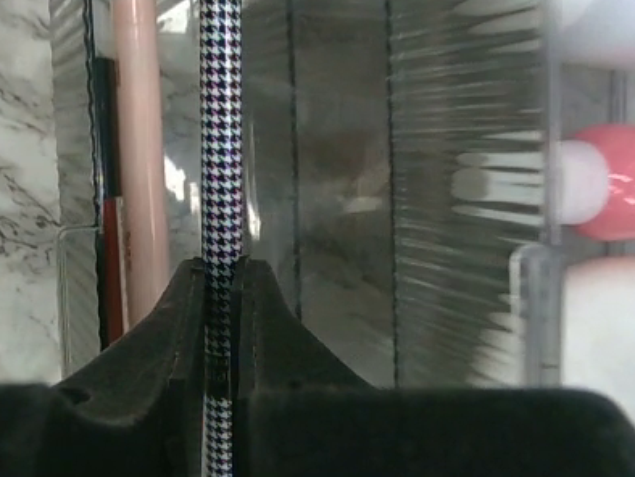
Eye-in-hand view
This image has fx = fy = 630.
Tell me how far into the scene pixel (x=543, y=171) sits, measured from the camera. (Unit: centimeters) 12.8 centimeters.
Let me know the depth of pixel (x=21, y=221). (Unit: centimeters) 22.3 centimeters.
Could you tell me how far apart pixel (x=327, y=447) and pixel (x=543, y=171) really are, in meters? 0.108 meters.
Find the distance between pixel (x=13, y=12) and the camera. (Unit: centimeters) 21.0 centimeters.
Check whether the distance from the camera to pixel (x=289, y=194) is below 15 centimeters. Nope.
